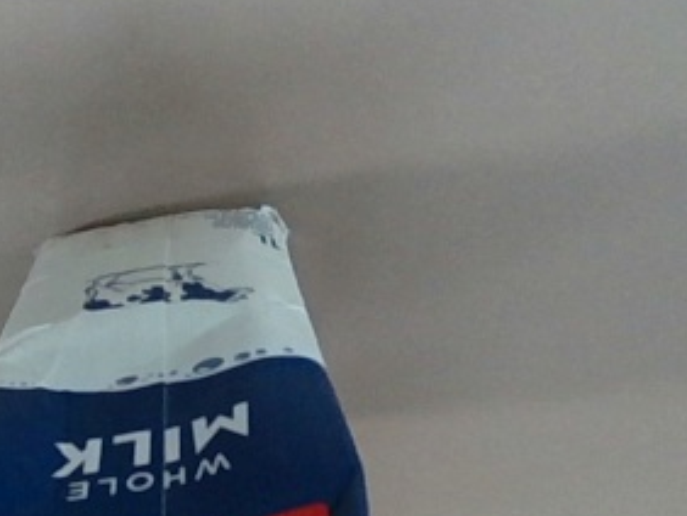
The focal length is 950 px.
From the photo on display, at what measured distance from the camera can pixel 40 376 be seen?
172 mm

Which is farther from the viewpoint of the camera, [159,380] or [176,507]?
[159,380]

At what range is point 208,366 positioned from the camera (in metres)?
0.171

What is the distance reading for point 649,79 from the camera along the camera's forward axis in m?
0.275

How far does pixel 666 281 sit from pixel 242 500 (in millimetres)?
198

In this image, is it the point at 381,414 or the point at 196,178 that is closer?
the point at 196,178

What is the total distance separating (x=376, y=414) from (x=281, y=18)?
12.8 centimetres

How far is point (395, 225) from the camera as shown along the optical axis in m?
0.285

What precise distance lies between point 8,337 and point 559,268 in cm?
16.9

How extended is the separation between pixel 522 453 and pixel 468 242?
0.254 feet

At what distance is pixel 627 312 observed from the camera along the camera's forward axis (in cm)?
30.0

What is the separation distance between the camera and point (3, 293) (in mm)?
284

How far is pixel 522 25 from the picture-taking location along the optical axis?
0.877 ft

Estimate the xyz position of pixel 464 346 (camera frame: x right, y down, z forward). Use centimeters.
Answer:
(3.7, 2.8, 30.0)

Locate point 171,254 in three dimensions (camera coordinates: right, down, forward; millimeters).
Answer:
(-41, -1, 222)

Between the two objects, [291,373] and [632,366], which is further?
[632,366]

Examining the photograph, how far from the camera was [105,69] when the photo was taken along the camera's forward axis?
0.862ft

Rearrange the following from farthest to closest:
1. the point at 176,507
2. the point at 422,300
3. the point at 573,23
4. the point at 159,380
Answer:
the point at 422,300 > the point at 573,23 > the point at 159,380 > the point at 176,507

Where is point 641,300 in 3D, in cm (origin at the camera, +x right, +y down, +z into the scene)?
(9.0, 1.3, 29.9)

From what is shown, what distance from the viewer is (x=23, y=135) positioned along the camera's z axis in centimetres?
26.7

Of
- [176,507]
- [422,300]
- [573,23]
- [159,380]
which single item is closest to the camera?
[176,507]

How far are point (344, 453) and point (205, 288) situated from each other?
0.068 m

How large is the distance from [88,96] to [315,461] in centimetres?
15.9
